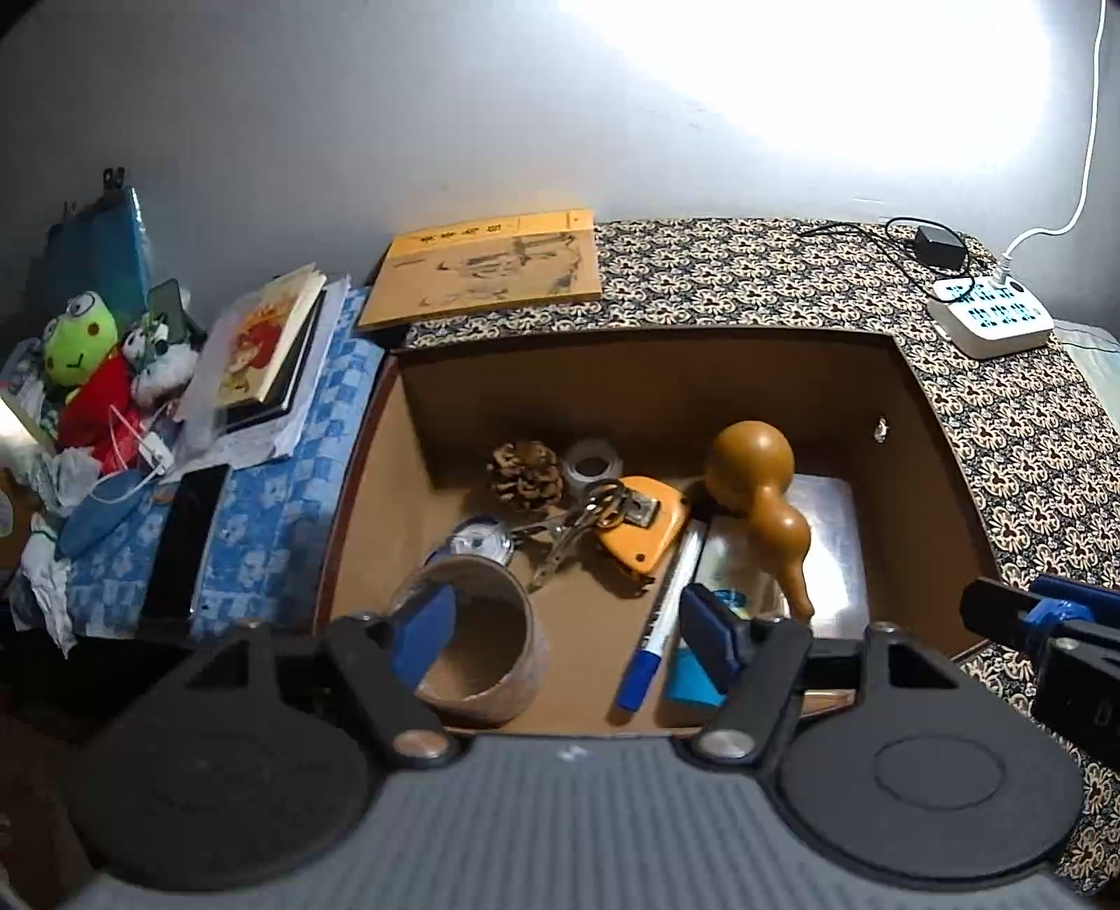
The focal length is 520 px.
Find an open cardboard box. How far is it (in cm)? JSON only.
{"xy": [932, 421], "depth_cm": 24.2}
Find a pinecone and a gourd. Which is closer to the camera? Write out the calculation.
Pinecone: at (527, 475), depth ~ 32.2 cm
Gourd: at (764, 491), depth ~ 28.7 cm
Compare the depths: 28.7 < 32.2
Closer to the camera: gourd
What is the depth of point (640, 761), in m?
0.057
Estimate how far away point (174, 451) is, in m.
0.439
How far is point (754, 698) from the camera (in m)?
0.070
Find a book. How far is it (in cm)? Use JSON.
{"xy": [491, 270], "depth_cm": 51.7}
